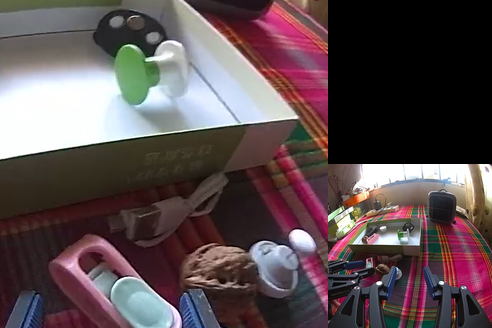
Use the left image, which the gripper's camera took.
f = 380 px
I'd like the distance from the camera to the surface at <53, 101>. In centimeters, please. About 19.3 cm.
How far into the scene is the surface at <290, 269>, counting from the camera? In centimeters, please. 14.1 cm.
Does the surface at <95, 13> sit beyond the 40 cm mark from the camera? no
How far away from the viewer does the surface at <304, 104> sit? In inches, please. Its depth is about 10.7 in.
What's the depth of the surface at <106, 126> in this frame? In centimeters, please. Maybe 19.1 cm.
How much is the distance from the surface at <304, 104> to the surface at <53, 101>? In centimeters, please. Best guess: 18.4 cm.
